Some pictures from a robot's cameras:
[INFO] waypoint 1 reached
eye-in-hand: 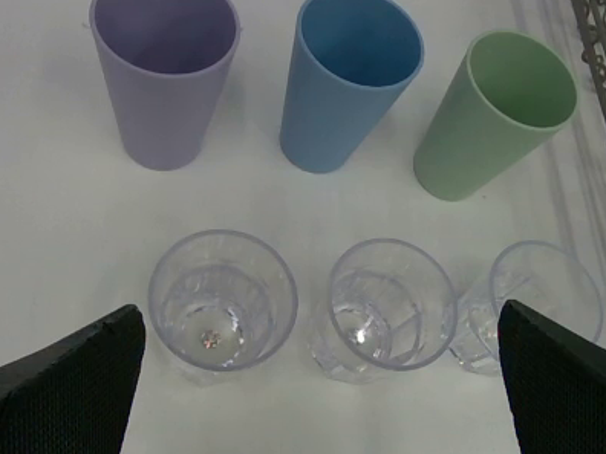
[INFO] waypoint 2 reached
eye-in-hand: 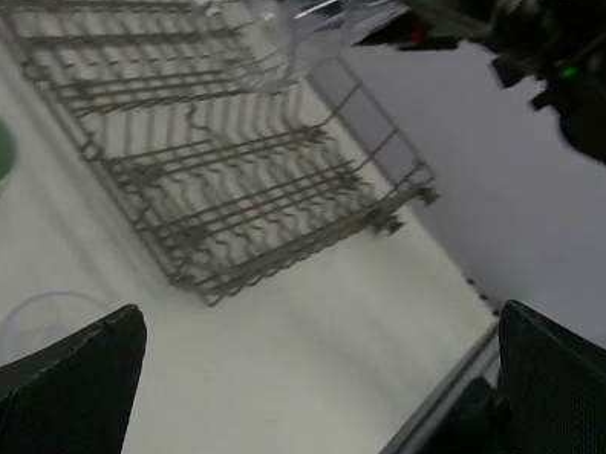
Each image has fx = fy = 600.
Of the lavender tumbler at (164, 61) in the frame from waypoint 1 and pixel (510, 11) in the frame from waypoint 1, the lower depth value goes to the lavender tumbler at (164, 61) in the frame from waypoint 1.
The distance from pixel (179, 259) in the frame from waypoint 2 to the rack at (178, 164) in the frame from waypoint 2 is 13 cm.
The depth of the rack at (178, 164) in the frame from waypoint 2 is 66 cm.
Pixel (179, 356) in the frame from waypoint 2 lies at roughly 53 cm from the camera.
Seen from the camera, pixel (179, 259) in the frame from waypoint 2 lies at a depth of 59 cm.
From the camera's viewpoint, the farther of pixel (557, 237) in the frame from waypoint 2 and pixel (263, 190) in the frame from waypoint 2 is pixel (557, 237) in the frame from waypoint 2.
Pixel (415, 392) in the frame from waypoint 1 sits 43 cm from the camera.
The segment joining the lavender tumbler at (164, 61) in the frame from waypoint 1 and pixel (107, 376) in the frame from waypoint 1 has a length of 35 cm.
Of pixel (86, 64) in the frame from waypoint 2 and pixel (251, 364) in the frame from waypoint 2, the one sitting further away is pixel (86, 64) in the frame from waypoint 2.
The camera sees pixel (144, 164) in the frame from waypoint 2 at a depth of 64 cm.
